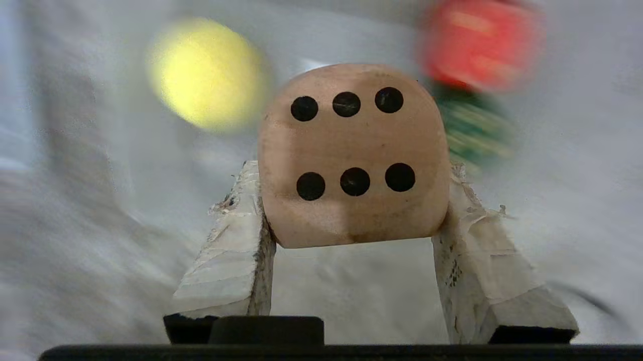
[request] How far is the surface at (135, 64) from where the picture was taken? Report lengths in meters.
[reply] ~0.252 m
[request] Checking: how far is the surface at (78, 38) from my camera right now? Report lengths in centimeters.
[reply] ~24.5 cm
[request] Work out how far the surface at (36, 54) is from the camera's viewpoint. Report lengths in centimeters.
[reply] ~25.0 cm
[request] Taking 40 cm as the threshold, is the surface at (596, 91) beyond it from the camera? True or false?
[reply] False
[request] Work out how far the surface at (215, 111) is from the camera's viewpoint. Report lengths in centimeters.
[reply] ~21.4 cm
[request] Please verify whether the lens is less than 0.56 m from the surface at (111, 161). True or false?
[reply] True
